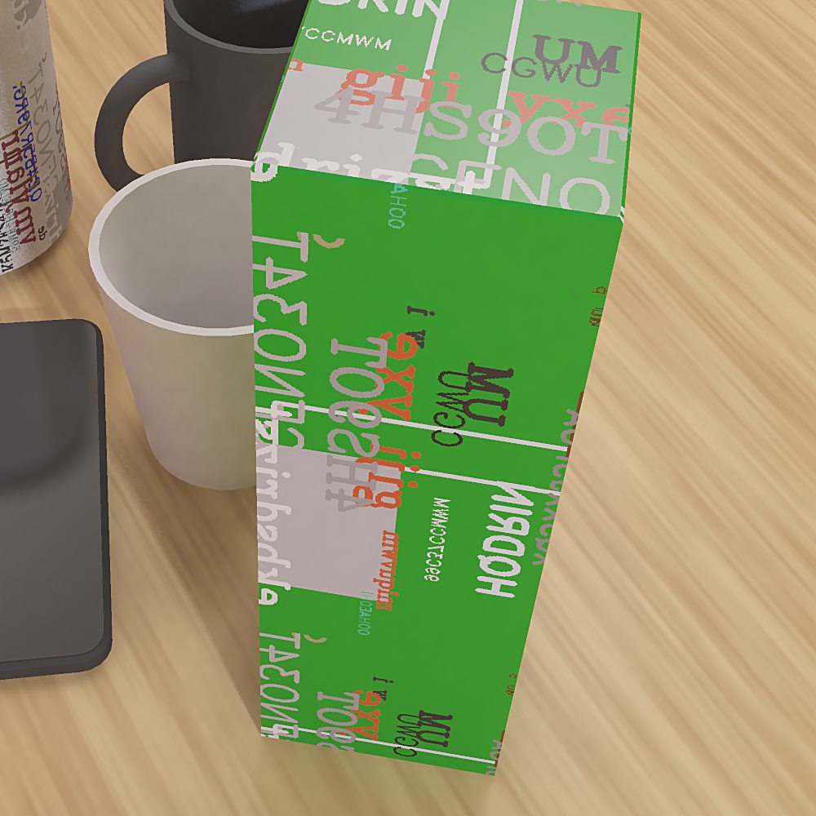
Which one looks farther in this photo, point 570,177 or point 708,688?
point 708,688

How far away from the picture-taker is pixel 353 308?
0.298 meters

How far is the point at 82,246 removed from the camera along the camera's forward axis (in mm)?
566

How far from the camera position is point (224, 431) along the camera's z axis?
1.523 ft

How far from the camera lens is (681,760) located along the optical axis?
0.440 m

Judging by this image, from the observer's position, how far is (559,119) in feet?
0.945

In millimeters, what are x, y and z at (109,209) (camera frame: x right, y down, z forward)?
(-91, -60, 454)

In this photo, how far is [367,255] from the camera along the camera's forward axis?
0.939ft

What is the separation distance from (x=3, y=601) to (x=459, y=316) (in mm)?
219

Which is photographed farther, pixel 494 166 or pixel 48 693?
pixel 48 693

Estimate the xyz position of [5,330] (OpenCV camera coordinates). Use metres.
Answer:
(-0.141, -0.027, 0.524)

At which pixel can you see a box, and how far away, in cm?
[425,352], 30.4 cm

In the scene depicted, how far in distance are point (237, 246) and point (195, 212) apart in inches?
0.75

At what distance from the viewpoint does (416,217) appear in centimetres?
27.7

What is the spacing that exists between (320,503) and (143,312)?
108mm

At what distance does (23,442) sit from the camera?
0.492 m

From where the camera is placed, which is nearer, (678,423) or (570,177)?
(570,177)

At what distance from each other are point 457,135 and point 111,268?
20.2cm
